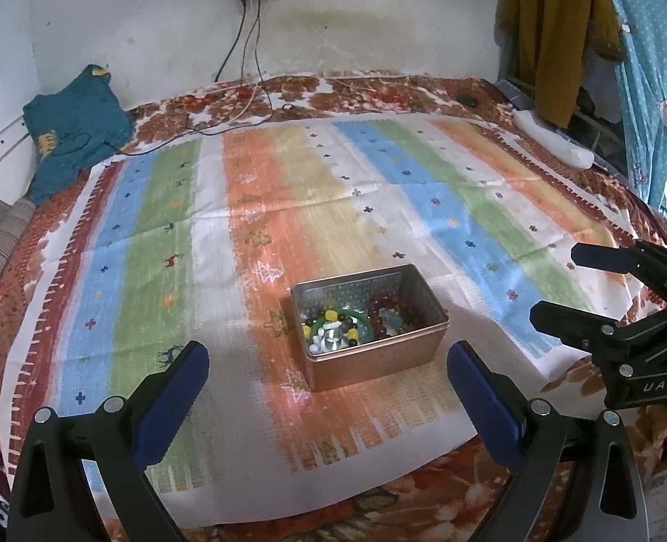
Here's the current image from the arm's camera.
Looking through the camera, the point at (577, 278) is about 39.9 centimeters away.
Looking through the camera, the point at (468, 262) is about 41.8 centimeters away.
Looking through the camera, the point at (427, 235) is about 45.8 centimeters away.
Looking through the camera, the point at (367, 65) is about 99.8 centimeters away.
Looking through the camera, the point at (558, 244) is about 46.4 centimeters away.
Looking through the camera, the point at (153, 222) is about 45.1 centimeters away.
